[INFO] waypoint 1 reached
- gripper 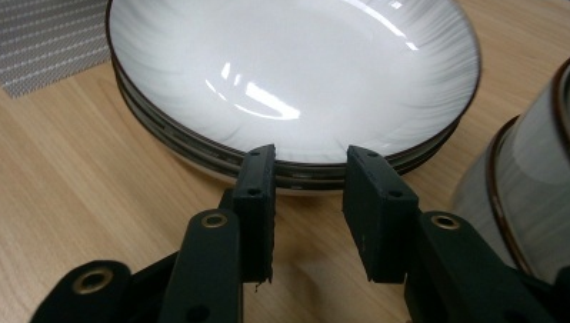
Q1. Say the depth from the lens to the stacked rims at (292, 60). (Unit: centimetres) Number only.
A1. 19.3

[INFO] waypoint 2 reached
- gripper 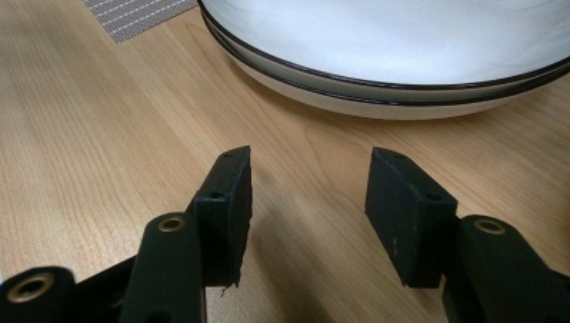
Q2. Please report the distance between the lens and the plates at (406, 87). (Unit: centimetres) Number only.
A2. 9.4

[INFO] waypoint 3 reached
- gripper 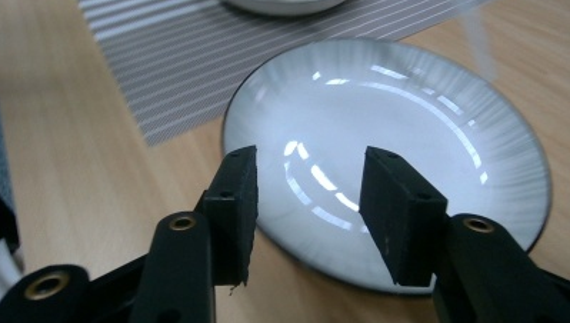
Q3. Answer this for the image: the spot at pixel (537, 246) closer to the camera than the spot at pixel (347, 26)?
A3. Yep

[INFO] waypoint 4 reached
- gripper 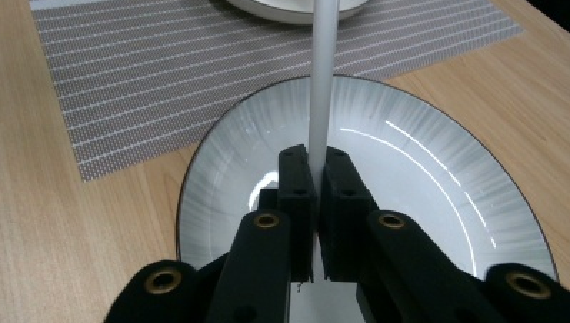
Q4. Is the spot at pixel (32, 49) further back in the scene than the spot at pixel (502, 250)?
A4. Yep

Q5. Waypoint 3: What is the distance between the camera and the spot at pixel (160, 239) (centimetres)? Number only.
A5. 6.4

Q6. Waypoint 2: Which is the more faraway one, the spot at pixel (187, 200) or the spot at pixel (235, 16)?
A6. spot at pixel (235, 16)

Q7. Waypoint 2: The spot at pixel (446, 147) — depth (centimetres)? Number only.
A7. 12.9

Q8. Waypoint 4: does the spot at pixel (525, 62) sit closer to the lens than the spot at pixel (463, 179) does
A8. Nope

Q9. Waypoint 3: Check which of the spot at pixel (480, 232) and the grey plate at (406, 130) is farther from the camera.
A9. grey plate at (406, 130)

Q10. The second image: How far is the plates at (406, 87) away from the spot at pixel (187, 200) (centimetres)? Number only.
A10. 8.8

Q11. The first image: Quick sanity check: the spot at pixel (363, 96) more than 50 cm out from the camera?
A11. Nope

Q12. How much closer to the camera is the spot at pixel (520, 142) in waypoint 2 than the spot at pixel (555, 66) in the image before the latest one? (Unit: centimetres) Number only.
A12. 15.4

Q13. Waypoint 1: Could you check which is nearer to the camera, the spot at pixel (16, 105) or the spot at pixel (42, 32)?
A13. spot at pixel (16, 105)

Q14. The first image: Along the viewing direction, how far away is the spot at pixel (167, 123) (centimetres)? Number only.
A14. 10.6

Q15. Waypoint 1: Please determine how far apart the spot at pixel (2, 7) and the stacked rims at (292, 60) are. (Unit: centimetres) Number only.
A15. 20.2

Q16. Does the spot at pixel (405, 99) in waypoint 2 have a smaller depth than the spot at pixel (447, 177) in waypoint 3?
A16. Yep

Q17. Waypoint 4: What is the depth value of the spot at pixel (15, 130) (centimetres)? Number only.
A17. 17.2

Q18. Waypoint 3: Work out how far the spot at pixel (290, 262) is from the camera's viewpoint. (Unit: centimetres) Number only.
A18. 17.3

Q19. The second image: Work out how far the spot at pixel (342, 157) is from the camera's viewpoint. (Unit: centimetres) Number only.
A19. 12.9

